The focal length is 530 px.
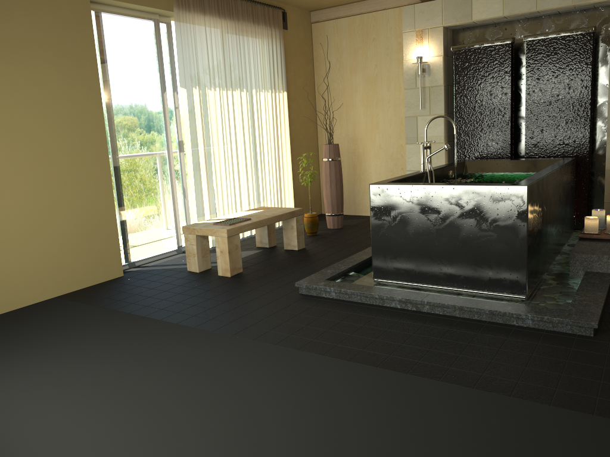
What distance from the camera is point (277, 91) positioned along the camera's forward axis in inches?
247

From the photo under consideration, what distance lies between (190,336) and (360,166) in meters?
4.19

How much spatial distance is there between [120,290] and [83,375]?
1.53 m

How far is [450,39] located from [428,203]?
121 inches

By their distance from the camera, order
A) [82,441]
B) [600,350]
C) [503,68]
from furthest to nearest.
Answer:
[503,68]
[600,350]
[82,441]

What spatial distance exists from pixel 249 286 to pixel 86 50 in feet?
7.49

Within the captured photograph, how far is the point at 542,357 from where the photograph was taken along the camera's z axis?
8.43 feet

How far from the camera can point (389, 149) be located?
6.56m

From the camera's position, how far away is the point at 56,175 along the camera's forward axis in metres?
4.04

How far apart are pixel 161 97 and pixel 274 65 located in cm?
164

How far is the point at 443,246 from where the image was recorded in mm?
3538

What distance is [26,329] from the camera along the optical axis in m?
3.40

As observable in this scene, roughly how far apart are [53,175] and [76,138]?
35 centimetres

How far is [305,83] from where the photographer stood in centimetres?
682

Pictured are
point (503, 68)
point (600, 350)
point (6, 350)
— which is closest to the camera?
point (600, 350)

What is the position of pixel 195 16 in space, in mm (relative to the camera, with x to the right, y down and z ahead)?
(-1065, -1973, 5116)

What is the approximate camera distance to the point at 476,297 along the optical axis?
3.44 m

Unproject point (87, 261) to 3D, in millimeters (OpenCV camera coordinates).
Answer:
(-1770, 335, 4306)

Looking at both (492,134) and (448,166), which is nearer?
(448,166)

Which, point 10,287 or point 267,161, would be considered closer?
point 10,287

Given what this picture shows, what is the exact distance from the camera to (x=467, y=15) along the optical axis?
5.47 meters

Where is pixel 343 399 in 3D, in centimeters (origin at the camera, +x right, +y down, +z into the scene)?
(17, 78, 229)
